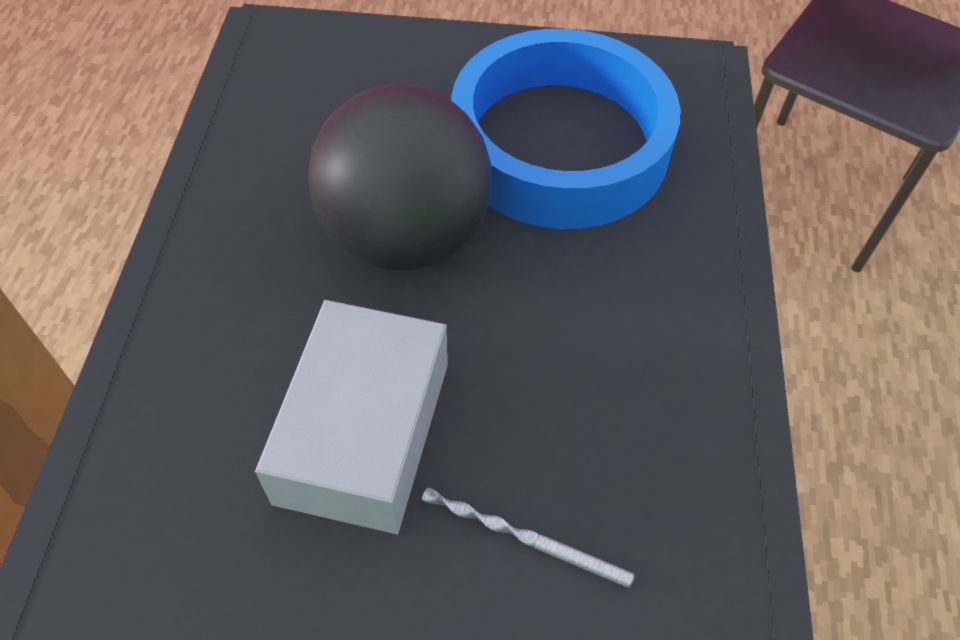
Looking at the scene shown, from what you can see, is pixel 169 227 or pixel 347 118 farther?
pixel 169 227

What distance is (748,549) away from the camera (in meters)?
0.276

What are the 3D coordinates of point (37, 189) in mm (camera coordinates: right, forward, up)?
(-1191, 2327, 351)

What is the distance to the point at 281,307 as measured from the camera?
0.324 meters

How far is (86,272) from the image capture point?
2.178m

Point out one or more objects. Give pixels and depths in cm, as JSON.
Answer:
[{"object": "box", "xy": [356, 417], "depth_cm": 26.8}]

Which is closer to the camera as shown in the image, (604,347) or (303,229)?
(604,347)

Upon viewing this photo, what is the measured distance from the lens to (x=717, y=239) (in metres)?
0.346

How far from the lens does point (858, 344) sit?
6.885 feet

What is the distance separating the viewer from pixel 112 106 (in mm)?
2507

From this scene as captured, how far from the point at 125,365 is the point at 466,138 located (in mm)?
146

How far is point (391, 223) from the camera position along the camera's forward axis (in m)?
0.289

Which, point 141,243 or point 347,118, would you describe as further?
point 141,243

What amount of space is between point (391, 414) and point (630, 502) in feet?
0.276

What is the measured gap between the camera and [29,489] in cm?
108.2

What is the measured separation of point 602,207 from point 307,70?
0.156 metres

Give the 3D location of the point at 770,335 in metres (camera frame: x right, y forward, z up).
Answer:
(0.108, 0.320, -0.006)

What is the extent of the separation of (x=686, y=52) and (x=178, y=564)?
31.1 cm
